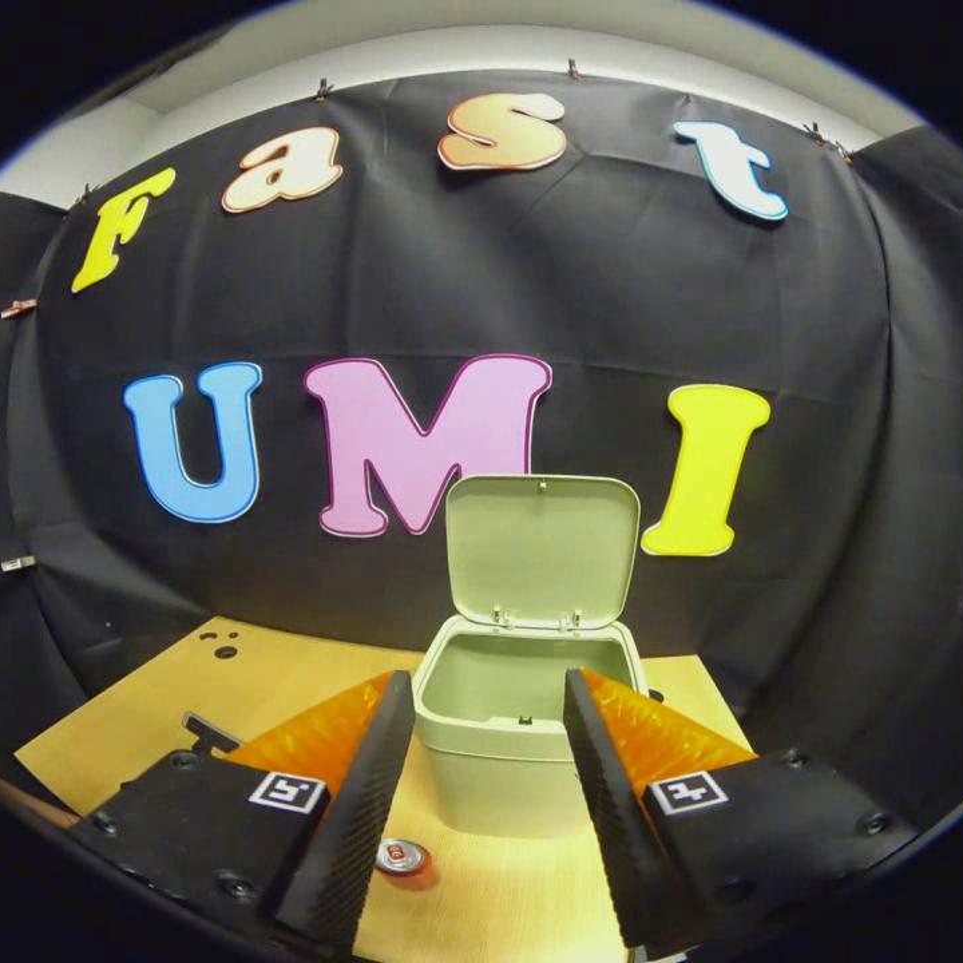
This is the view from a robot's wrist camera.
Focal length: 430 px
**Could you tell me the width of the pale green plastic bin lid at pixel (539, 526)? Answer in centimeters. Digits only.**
19

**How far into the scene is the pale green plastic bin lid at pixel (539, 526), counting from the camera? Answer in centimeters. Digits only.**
42

